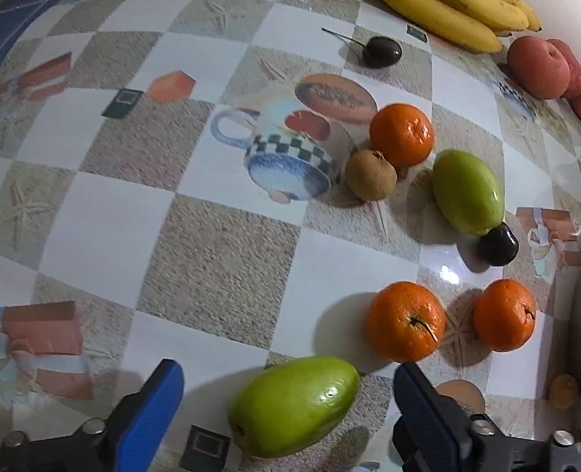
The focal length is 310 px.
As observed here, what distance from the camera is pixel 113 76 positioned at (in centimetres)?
16.5

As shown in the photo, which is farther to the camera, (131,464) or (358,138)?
(358,138)

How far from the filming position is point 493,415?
0.135m

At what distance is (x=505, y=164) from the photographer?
0.186 m

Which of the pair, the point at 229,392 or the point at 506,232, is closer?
the point at 229,392

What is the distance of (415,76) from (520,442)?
226 mm

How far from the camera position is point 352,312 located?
142mm

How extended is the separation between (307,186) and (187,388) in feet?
0.373

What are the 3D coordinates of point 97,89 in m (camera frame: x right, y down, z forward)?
(-0.126, -0.102, 0.161)

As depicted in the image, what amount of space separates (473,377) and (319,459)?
97 millimetres

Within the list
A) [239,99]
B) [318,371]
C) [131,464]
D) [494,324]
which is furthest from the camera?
[239,99]

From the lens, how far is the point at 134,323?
0.414 feet

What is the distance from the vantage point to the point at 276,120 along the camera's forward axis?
0.550 ft

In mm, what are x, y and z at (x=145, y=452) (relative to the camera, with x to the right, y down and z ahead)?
(-41, 58, 63)

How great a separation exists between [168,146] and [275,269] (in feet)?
0.290

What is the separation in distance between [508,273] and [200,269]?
183 millimetres

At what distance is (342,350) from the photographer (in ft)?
0.446

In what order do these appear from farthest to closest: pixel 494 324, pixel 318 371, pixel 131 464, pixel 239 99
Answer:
pixel 239 99, pixel 494 324, pixel 318 371, pixel 131 464

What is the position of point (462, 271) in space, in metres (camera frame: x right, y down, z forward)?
(0.099, 0.018, 0.158)

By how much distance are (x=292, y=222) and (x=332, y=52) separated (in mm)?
134

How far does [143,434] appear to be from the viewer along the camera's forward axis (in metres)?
0.065

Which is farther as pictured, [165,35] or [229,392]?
[165,35]

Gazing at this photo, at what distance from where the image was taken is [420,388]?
88 mm
